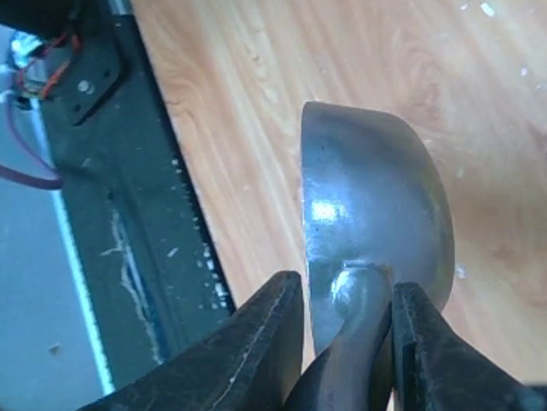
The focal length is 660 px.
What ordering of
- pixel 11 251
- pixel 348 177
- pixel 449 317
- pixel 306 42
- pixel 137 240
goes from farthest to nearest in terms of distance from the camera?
pixel 11 251 > pixel 137 240 > pixel 306 42 > pixel 449 317 > pixel 348 177

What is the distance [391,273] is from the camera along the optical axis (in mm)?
157

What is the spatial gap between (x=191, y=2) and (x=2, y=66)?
242mm

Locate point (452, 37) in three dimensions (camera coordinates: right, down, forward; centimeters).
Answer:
(8.9, -8.3, 31.6)

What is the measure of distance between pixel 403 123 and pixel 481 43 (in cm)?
13.9

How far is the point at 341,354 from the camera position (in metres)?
0.114

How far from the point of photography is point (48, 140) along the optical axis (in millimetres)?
553

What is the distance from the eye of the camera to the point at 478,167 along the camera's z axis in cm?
29.9

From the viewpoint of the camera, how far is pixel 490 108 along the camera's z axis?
298 mm

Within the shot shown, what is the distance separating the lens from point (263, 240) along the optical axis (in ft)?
1.272

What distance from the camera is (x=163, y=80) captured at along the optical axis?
0.469m

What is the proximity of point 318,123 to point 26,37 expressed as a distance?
0.483 m

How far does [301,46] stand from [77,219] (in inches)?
8.98

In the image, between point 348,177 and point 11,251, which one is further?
point 11,251

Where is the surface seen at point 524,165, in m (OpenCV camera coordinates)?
(0.113, -0.018, 0.283)

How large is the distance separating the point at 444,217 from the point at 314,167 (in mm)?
38

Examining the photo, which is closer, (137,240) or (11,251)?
(137,240)

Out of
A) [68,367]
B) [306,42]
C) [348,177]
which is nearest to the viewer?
[348,177]

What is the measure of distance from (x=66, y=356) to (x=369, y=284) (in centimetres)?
40.8

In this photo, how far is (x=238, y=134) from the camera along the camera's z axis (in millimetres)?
412

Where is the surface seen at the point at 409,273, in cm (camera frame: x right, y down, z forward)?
(3.4, 1.7, 16.2)

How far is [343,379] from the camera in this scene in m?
0.107

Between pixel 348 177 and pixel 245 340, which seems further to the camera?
pixel 348 177
